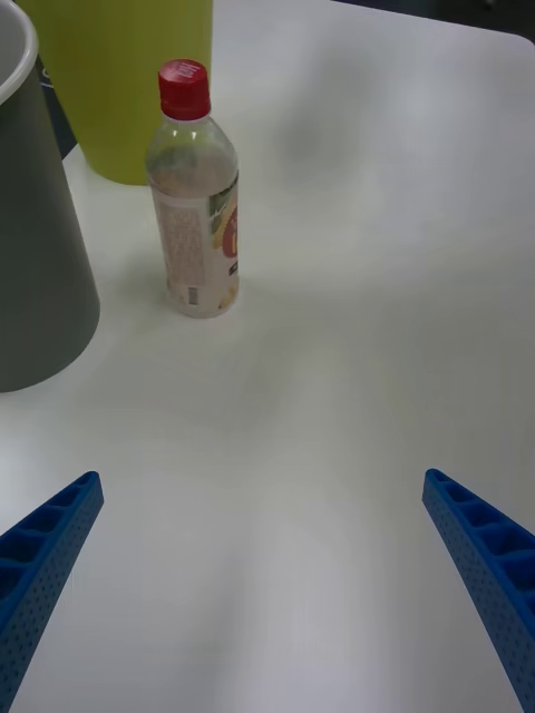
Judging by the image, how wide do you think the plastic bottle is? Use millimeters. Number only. 61
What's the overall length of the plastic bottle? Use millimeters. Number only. 210
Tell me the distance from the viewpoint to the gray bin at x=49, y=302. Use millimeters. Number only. 333
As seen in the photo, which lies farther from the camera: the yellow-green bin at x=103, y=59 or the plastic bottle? yellow-green bin
